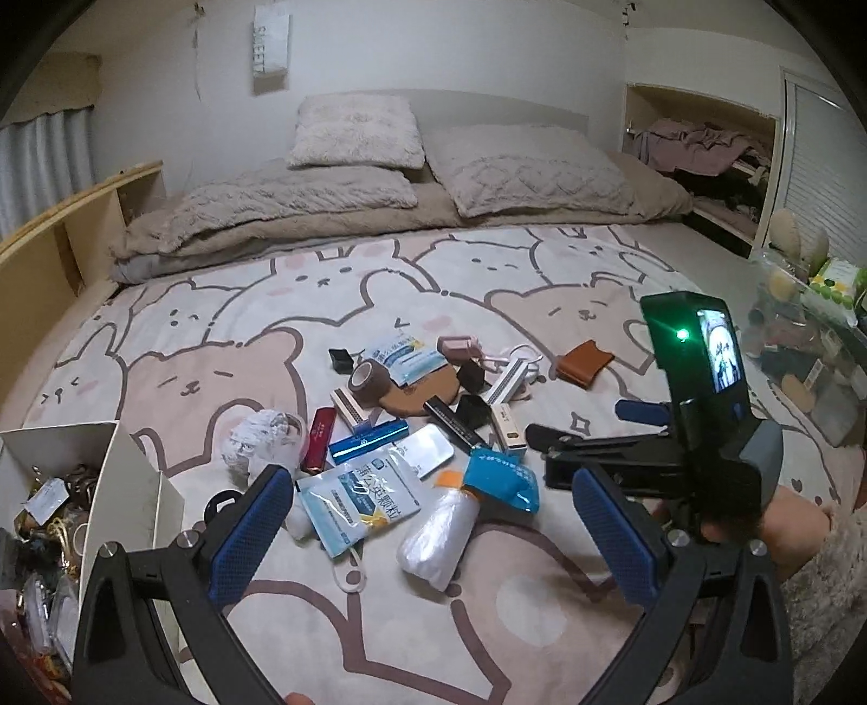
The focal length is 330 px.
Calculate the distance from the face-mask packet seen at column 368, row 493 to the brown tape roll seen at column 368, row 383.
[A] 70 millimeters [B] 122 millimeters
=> B
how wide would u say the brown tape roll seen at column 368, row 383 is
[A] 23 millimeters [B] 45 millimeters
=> B
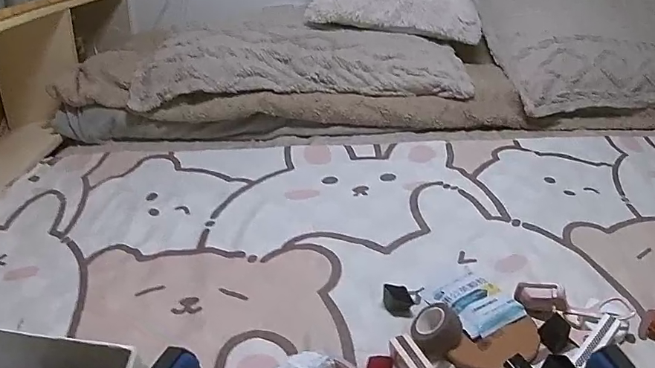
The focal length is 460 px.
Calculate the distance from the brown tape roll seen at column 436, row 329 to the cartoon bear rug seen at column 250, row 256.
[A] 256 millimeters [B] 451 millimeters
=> A
